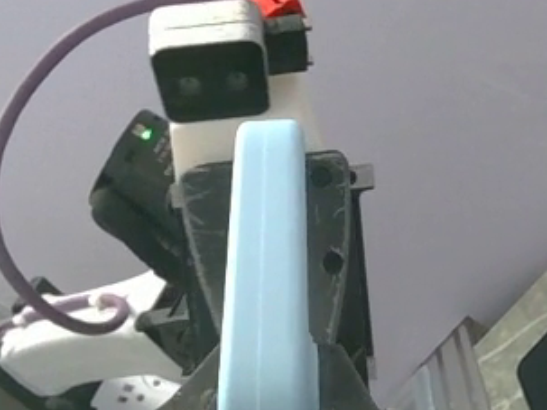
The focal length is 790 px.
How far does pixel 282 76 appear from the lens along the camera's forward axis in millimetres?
314

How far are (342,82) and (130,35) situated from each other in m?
0.206

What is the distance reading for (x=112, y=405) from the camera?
0.603 m

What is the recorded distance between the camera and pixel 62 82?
78.4 centimetres

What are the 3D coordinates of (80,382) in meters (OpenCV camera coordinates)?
(-0.139, 0.128, 0.563)

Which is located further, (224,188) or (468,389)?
(468,389)

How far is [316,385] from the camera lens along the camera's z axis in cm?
10.6

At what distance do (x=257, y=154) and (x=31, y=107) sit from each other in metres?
0.708

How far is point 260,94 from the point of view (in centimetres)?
30.8

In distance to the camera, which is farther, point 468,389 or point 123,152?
point 468,389

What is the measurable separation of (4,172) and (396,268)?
0.419 m

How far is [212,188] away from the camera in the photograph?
29.0 centimetres

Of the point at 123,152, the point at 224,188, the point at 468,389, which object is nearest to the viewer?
the point at 224,188

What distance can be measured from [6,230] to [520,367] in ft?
1.783

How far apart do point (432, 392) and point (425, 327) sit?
7.5 cm

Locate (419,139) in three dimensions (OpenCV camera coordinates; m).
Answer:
(0.145, -0.064, 0.777)

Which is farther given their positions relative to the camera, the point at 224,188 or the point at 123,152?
the point at 123,152

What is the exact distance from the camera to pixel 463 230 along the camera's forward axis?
2.648ft

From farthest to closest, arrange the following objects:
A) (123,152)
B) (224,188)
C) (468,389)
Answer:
1. (468,389)
2. (123,152)
3. (224,188)

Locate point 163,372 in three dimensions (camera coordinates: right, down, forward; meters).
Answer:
(-0.069, 0.106, 0.489)

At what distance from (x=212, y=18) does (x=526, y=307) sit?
0.565 m

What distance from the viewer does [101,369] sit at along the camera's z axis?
0.528m

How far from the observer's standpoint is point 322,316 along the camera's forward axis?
0.864ft
